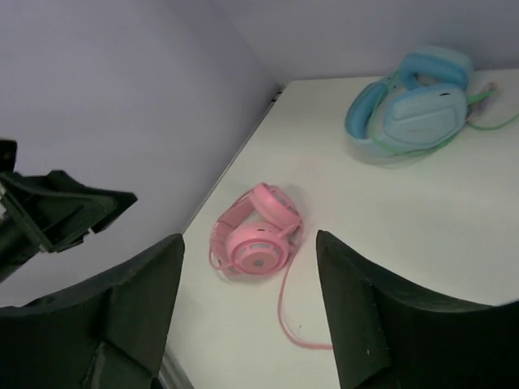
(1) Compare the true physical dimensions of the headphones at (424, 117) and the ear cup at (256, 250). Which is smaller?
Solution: The ear cup
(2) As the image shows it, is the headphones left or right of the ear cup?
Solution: Right
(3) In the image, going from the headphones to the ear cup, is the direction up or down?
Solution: Down
